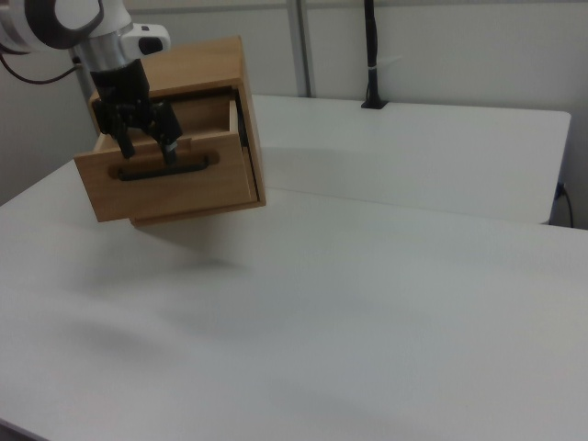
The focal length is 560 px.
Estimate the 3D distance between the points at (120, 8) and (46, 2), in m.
0.133
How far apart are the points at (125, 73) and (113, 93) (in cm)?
3.5
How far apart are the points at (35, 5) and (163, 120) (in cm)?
23.2
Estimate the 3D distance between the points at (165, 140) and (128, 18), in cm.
18.0
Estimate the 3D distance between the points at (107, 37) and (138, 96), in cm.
9.6
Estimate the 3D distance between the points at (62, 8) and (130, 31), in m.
0.126
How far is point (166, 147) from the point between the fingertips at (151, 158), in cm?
6.1
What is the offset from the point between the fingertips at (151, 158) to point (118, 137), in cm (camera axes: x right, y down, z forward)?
-5.1, -3.3, -1.1
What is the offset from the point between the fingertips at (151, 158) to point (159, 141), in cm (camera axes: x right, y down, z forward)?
2.7, -1.9, -5.6
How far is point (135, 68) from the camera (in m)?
0.807
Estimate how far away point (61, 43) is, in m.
0.683
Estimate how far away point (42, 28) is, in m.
0.659
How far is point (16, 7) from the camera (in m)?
0.648
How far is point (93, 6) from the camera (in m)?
0.701
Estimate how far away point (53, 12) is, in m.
0.655
